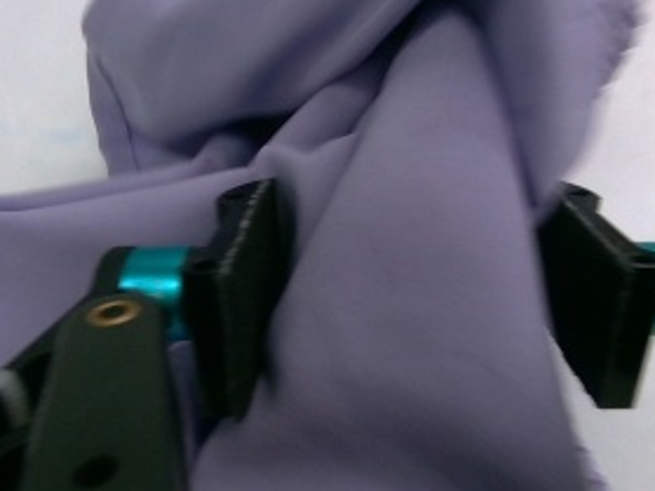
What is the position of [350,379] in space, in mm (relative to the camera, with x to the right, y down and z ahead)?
(4, 20, 75)

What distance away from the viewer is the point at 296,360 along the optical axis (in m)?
0.082

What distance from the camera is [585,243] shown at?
8.2 centimetres

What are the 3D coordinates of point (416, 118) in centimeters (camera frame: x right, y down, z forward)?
(1.5, -2.2, 8.7)

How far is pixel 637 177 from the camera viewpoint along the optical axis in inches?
6.78

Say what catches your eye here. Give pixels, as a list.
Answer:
- crumpled lilac cloth (404, 200)

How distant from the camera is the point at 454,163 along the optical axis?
8.3 centimetres

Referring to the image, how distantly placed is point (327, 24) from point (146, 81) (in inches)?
2.23

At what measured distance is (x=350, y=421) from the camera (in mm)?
74

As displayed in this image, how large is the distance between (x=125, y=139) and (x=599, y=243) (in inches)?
5.72

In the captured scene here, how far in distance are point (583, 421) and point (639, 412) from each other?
0.016 metres

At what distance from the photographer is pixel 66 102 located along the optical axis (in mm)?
196

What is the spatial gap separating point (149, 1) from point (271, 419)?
0.093 m

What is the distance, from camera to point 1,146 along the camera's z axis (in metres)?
0.185

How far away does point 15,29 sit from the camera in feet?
0.721

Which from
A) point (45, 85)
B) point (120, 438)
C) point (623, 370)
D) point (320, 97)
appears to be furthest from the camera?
point (45, 85)

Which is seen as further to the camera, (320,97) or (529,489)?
(320,97)

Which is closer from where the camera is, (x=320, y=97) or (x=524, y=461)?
(x=524, y=461)
